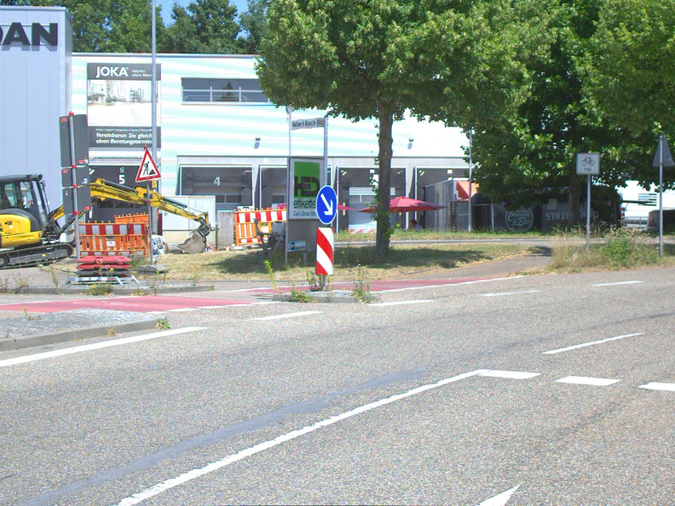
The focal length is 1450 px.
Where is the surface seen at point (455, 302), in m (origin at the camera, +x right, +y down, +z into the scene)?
(1.79, 0.75, 21.89)

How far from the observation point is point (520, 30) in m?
31.4

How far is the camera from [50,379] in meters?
12.6

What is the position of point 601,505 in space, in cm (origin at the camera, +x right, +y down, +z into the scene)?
(143, 136, 785)

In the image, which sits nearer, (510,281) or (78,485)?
(78,485)

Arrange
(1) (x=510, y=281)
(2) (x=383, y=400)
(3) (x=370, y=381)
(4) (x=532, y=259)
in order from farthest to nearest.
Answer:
(4) (x=532, y=259) → (1) (x=510, y=281) → (3) (x=370, y=381) → (2) (x=383, y=400)

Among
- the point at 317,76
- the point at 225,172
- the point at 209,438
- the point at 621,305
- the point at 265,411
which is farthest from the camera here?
the point at 225,172

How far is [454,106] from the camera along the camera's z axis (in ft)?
102

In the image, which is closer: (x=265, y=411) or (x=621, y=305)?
(x=265, y=411)

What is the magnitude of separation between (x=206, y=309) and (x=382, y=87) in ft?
44.7

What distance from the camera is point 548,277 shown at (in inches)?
1109

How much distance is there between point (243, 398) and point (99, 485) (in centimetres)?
360

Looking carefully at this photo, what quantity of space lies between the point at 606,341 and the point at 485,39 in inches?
563

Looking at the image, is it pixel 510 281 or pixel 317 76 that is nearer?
pixel 510 281

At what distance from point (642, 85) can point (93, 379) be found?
23.5m

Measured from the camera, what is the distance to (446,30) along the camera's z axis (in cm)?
2991

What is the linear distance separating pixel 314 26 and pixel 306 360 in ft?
53.7

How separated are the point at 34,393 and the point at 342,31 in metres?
20.0

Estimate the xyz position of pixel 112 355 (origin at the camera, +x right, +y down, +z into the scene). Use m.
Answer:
(-2.25, 1.02, 14.43)

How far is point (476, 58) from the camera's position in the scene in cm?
3069

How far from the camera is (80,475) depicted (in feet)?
27.2

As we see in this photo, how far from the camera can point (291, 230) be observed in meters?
37.8

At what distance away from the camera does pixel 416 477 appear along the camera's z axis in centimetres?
849
